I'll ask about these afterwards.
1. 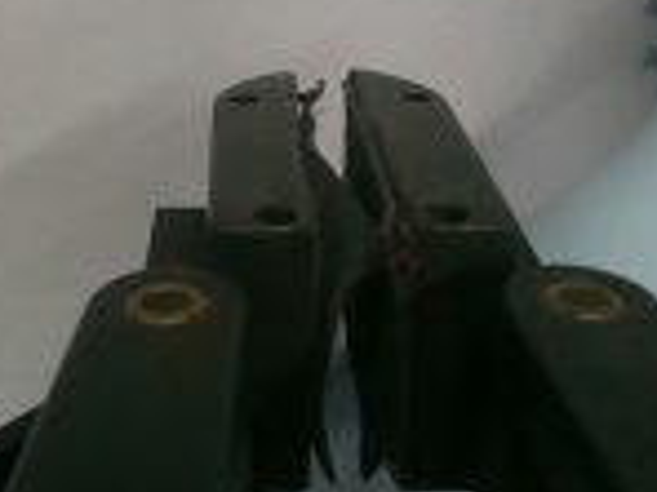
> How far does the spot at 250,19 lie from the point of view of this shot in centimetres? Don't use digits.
thirteen centimetres
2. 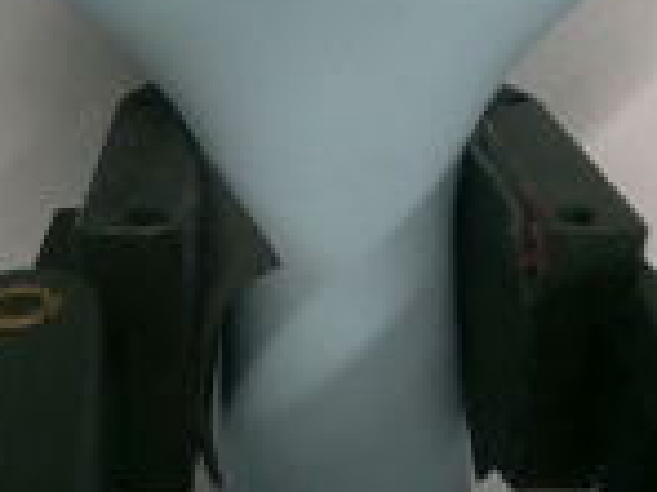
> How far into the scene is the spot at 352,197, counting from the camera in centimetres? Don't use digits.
nine centimetres
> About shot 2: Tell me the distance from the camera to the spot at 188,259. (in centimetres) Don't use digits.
eight centimetres
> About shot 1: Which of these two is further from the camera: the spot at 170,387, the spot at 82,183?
the spot at 82,183
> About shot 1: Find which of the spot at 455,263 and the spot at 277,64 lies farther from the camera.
the spot at 277,64
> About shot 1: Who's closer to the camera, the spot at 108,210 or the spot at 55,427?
the spot at 55,427
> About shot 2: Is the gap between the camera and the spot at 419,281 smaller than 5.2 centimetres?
no
